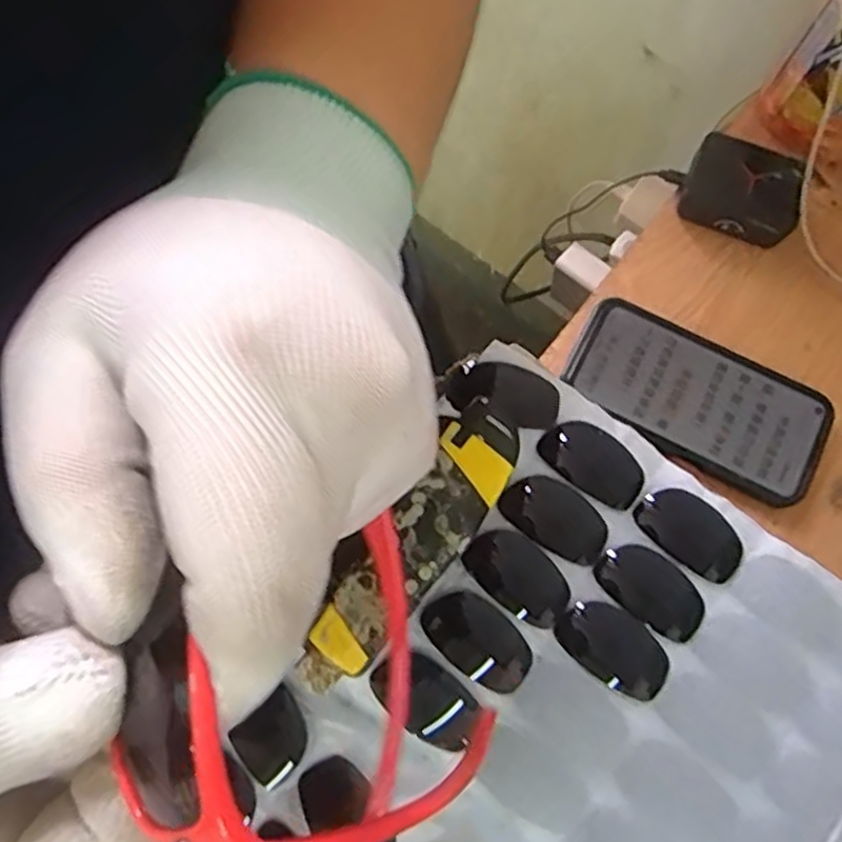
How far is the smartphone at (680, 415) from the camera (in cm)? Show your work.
Edges: (576, 343), (818, 464)
Actual size parallel to the image plane ≈ 17.3 cm
Size in pixels = √((818 − 576)² + (464 − 343)²) = 271 px
Focal length ≈ 740 px
Depth = focal length × actual size ÷ size in pixels = 740 × 17.3 ÷ 271 = 47.2 cm
